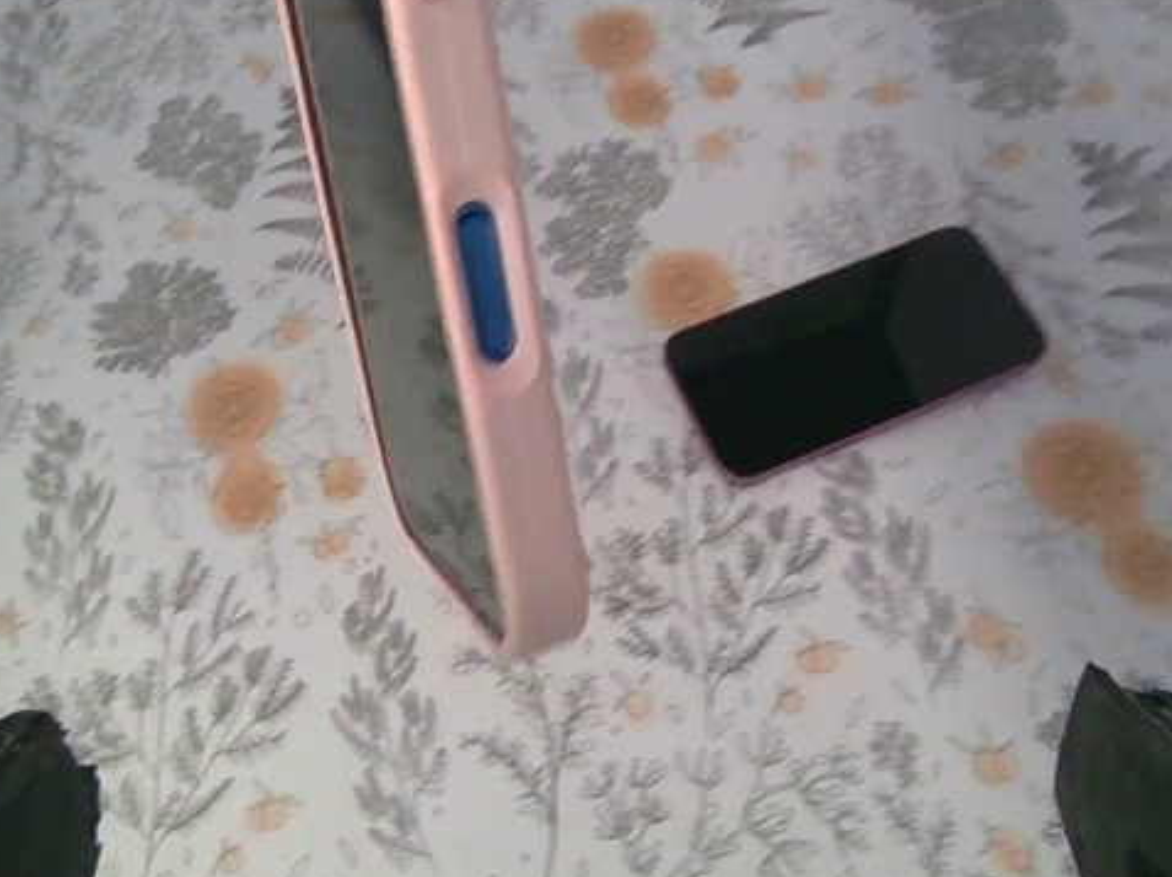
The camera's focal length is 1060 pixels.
I'm curious, is the phone narrower than 4 cm?
a: Yes
b: No
Answer: b
in the image, relative to the case @ (475, 354), is the phone left or right?
a: left
b: right
Answer: b
Okay, so there's the case @ (475, 354). Is the phone farther from the camera than that, or closer?
a: farther
b: closer
Answer: a
